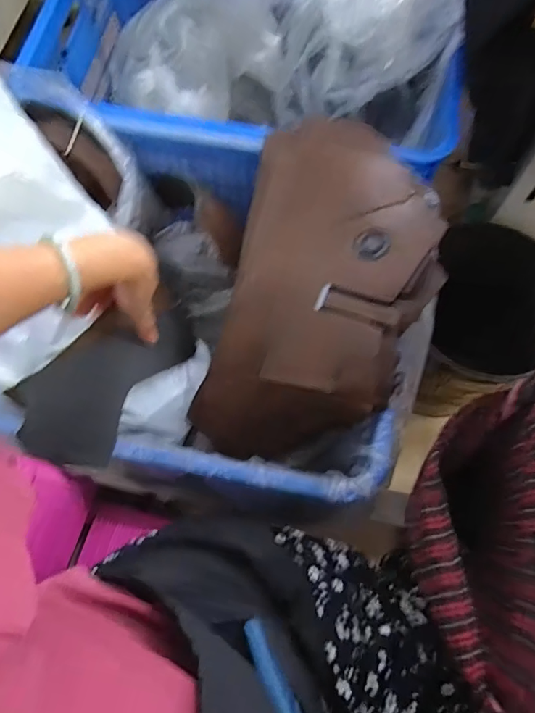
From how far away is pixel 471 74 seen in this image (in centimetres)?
73.9

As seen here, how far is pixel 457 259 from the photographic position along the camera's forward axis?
3.067 ft

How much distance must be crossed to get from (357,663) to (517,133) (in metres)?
0.77

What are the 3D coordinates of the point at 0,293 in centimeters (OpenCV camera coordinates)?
(-17.5, -4.2, 32.1)

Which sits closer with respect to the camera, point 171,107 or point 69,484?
point 69,484

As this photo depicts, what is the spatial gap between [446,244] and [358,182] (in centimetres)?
48.8

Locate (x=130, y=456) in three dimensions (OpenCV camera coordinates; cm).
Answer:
(-13.6, 9.9, 48.3)

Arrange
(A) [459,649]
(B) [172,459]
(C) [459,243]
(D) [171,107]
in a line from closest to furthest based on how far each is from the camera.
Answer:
(A) [459,649]
(B) [172,459]
(D) [171,107]
(C) [459,243]

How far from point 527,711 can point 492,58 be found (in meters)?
0.79

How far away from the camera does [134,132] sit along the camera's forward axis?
0.60m

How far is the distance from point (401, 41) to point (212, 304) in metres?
0.44

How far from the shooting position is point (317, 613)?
1.392 feet

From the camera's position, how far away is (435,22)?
678 mm

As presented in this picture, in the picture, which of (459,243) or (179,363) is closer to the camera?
(179,363)

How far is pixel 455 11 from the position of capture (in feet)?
2.21

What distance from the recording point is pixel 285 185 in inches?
20.63

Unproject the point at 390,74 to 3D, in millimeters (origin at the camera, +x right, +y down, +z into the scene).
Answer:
(169, -388, 672)

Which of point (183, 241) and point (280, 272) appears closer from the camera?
point (280, 272)

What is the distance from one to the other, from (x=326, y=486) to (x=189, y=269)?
0.33 metres

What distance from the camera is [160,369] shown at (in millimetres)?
542

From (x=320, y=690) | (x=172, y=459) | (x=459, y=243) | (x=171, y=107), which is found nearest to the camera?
(x=320, y=690)

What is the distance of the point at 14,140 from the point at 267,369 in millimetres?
347

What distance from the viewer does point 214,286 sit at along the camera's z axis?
2.092 feet
